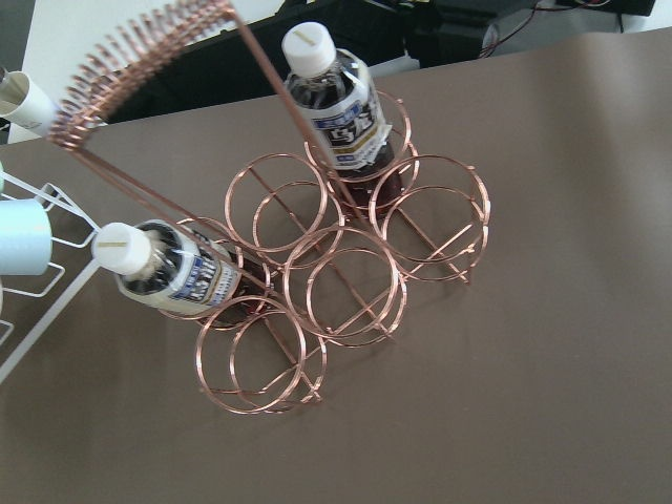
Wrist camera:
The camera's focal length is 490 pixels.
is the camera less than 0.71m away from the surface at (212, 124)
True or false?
true
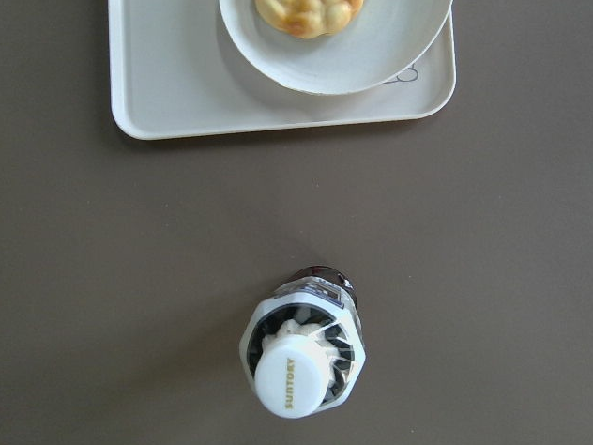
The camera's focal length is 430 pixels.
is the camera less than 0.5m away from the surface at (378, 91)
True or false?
true
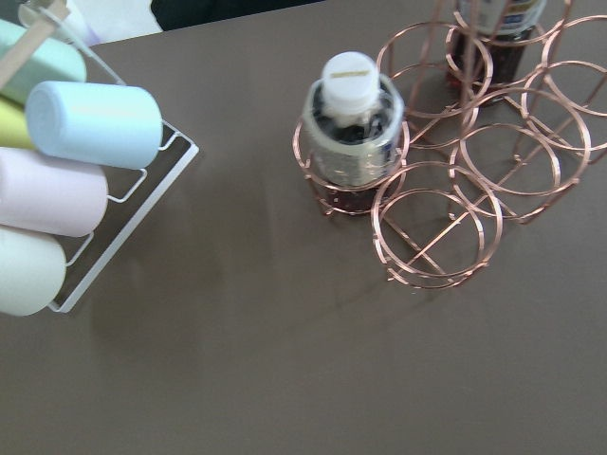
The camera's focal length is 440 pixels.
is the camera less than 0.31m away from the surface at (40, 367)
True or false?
false
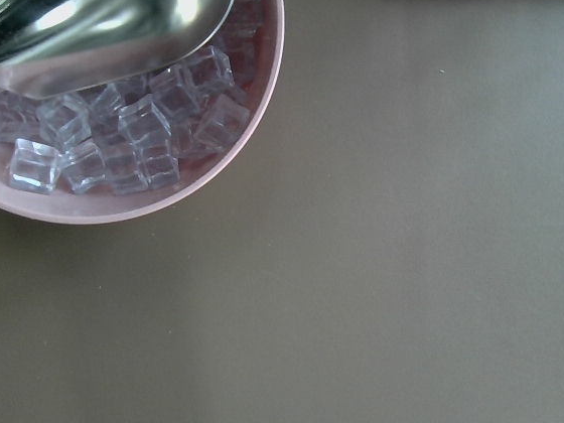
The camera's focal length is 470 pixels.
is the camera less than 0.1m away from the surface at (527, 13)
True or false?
false
